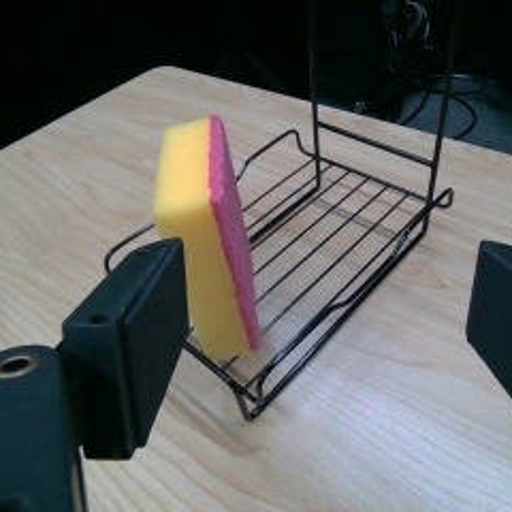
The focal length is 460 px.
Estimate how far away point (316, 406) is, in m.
0.268
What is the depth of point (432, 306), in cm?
31.0
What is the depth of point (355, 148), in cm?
45.5
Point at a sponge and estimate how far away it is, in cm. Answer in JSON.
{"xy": [197, 193], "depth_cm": 18.3}
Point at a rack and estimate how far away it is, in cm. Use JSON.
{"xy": [338, 222], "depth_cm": 37.9}
